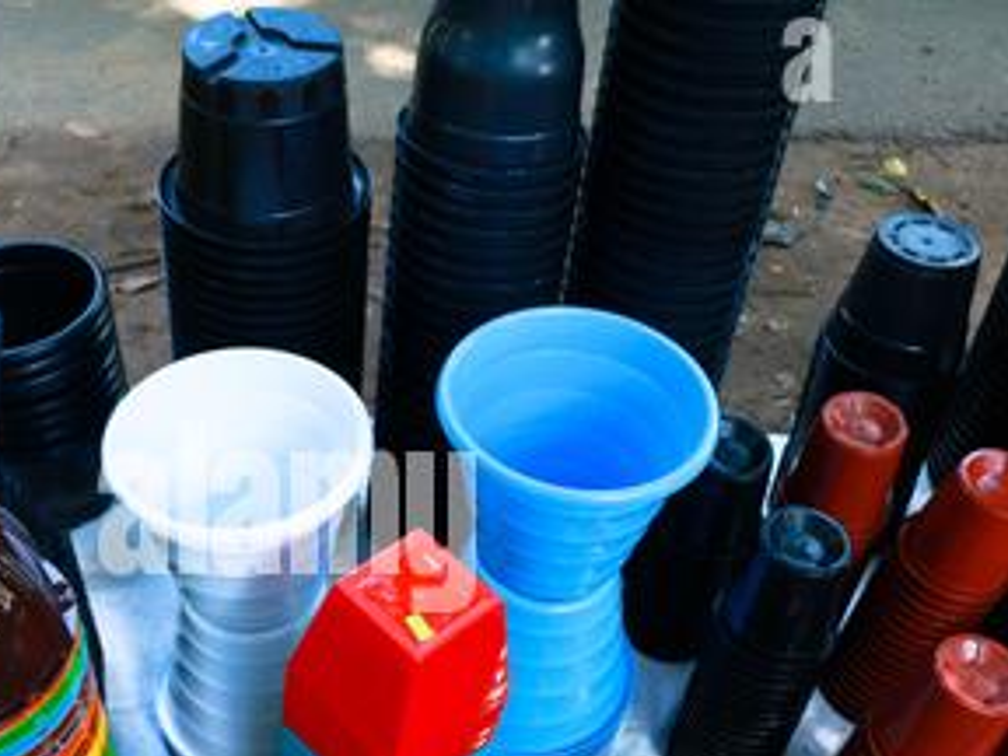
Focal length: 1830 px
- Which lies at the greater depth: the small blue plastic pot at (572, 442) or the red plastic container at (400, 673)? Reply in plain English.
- In this photo, of the small blue plastic pot at (572, 442) and the red plastic container at (400, 673), the more distant one is the small blue plastic pot.
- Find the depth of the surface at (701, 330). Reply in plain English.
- Relative to the camera, the surface at (701, 330) sits at a depth of 1.67 m.
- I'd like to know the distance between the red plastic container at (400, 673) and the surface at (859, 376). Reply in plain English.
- The direct distance between the red plastic container at (400, 673) and the surface at (859, 376) works out to 0.56 m.
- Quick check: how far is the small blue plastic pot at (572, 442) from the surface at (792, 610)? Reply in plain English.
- The segment joining the small blue plastic pot at (572, 442) and the surface at (792, 610) has a length of 0.26 m.
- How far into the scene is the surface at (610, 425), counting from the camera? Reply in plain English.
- The surface at (610, 425) is at a depth of 1.52 m.
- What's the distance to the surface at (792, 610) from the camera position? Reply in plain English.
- The distance from the camera to the surface at (792, 610) is 1.38 m.
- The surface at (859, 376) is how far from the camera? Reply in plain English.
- The camera's distance to the surface at (859, 376) comes out to 1.57 m.
